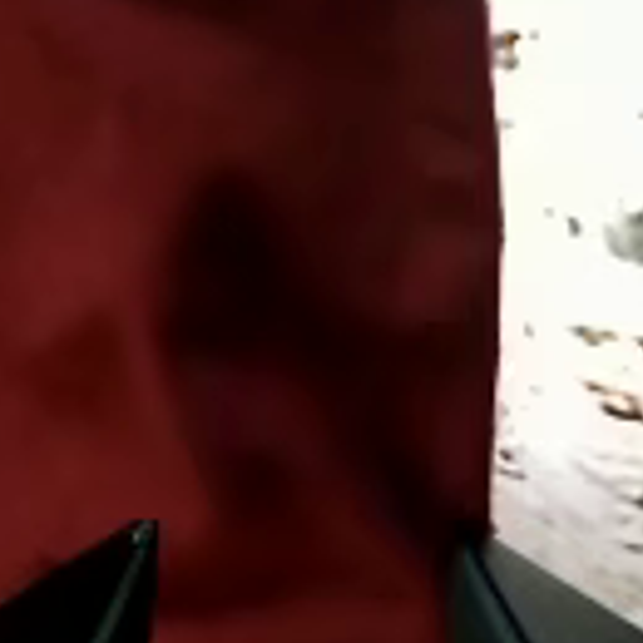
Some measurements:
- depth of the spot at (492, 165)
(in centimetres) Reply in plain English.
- The distance between the lens and the spot at (492, 165) is 16.1 cm.
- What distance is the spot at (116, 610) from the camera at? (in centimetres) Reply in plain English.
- The spot at (116, 610) has a depth from the camera of 13.3 cm.
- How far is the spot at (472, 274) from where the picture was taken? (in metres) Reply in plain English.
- Looking through the camera, the spot at (472, 274) is about 0.173 m away.
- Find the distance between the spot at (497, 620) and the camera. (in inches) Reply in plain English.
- The spot at (497, 620) has a depth from the camera of 5.4 in.
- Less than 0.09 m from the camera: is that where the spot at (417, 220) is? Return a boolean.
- false
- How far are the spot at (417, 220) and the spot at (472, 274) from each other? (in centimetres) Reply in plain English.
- A string stretched from the spot at (417, 220) to the spot at (472, 274) would measure 1.2 cm.
